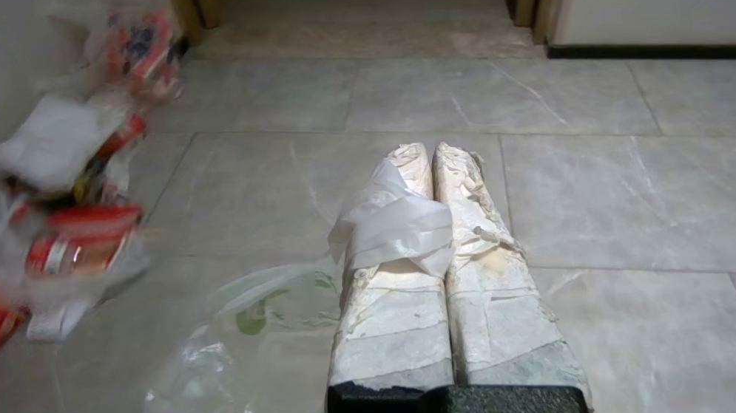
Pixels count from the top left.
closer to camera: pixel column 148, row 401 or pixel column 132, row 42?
pixel column 148, row 401
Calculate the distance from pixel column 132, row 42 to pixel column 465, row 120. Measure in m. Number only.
0.93
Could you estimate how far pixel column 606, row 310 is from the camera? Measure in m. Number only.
0.86
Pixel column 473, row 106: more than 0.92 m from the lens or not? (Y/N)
Y.
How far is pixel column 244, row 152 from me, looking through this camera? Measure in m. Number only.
1.24
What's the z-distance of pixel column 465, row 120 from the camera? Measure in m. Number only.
1.26
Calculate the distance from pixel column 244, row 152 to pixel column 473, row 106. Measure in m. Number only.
0.63
